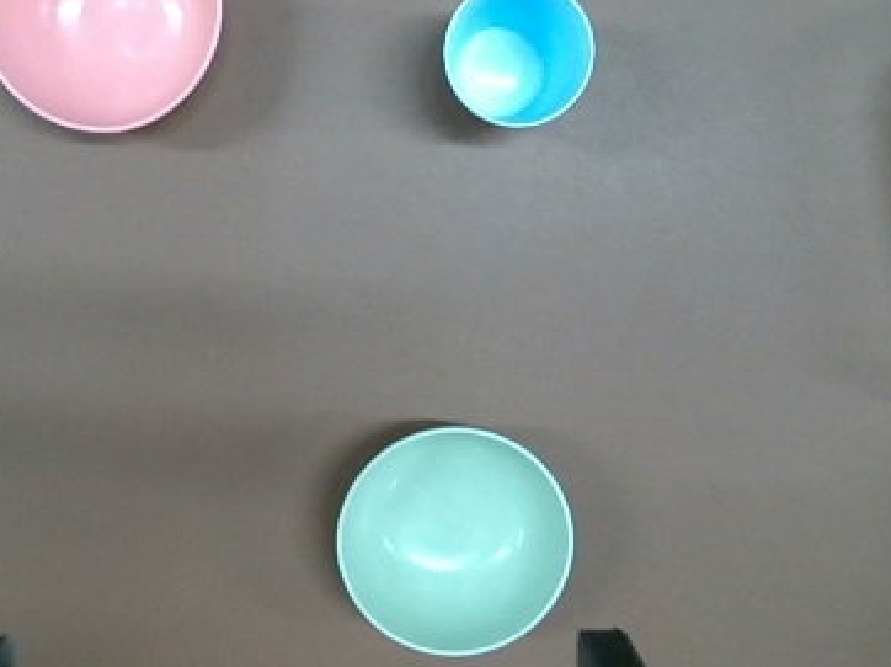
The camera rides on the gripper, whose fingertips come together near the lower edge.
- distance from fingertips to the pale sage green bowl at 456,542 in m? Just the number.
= 0.441
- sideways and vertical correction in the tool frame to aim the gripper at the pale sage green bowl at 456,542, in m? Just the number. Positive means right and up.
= [0.073, -0.141]
